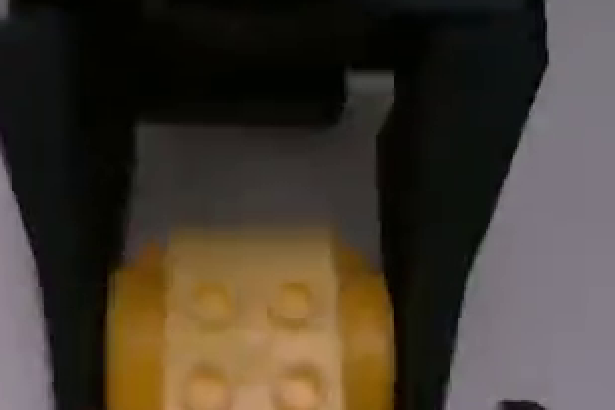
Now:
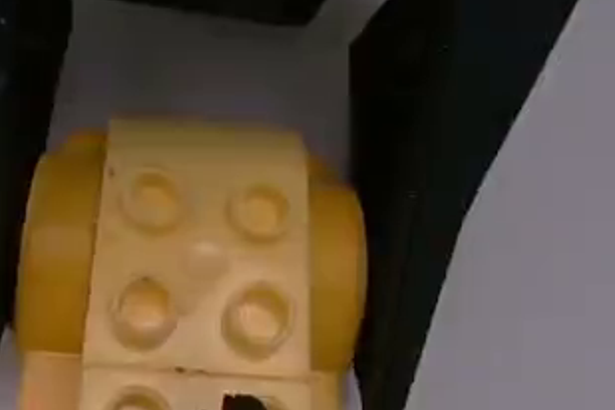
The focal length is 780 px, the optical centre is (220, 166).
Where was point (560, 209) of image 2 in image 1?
[596, 282]
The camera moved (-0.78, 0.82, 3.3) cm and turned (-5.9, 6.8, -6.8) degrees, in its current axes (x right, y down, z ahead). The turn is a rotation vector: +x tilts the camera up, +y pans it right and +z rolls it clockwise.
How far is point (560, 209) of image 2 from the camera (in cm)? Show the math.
Same point in image 1: (596, 282)
Lens distortion: small
With the camera's turn undone = (596, 282) rotated by (5.9, -6.8, 6.8) degrees = (473, 233)
Disparity in x = 473 − 560 = -87 px
Pixels from centre = 473 − 220 = 253 px
Depth = (focal length × move right − pixels from centre × move ahead) ÷ disparity = (780 × (-0.78) − 253 × 3.3) ÷ (-87) = (-608.4 − 834.9) ÷ (-87) = -1443.3 ÷ (-87) = 16.6 cm
